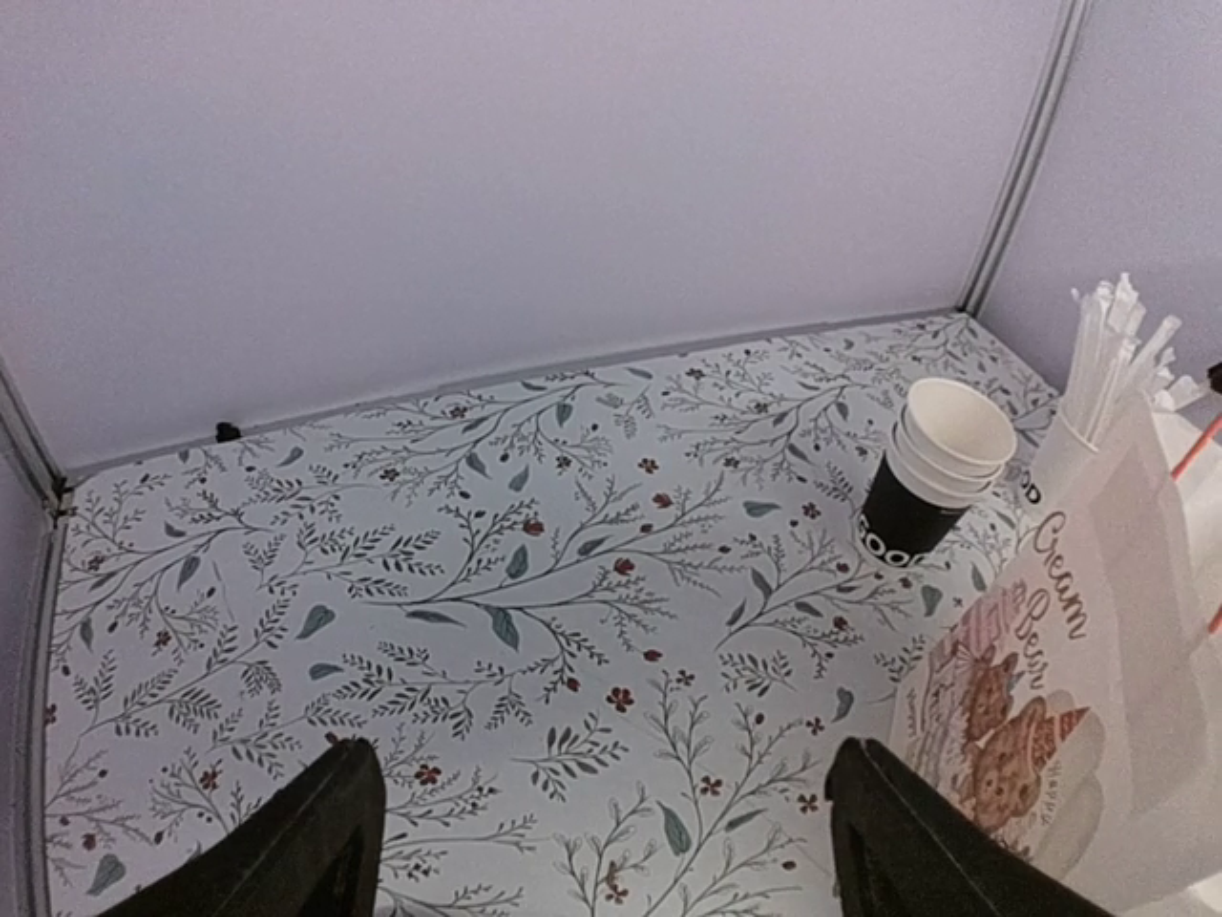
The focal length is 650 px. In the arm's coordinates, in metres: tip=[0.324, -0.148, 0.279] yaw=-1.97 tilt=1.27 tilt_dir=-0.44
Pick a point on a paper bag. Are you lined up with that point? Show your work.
Paper bag: pixel (1058, 715)
Spot straight below the gripper: below the image
Error right in the image ≈ 0.197 m
Error up in the image ≈ 0.043 m
Image right, in the arm's axes = (cos(yaw), sin(yaw)) = (cos(-1.97), sin(-1.97)) = (-0.389, -0.921)
Image up, in the arm's axes = (-sin(yaw), cos(yaw)) = (0.921, -0.389)
Move = error right × image right + error up × image up = 0.197 × (-0.389, -0.921) + 0.043 × (0.921, -0.389) = (-0.037, -0.198) m
New position = tip + move = (0.324, -0.148) + (-0.037, -0.198) = (0.287, -0.346) m
Distance to move = √((-0.037)² + (-0.198)²) = 0.201 m
Lined up (within 0.02 m)? 0.201 ≥ 0.02, so no
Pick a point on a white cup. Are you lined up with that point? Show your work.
White cup: pixel (957, 428)
Spot straight below the gripper: below the image
Error right in the image ≈ 0.278 m
Error up in the image ≈ 0.292 m
Image right, in the arm's axes = (cos(yaw), sin(yaw)) = (cos(-1.97), sin(-1.97)) = (-0.389, -0.921)
Image up, in the arm's axes = (-sin(yaw), cos(yaw)) = (0.921, -0.389)
Move = error right × image right + error up × image up = 0.278 × (-0.389, -0.921) + 0.292 × (0.921, -0.389) = (0.161, -0.370) m
New position = tip + move = (0.324, -0.148) + (0.161, -0.370) = (0.485, -0.518) m
Distance to move = √(0.161² + (-0.370)²) = 0.404 m
Lined up (within 0.02 m)? 0.404 ≥ 0.02, so no
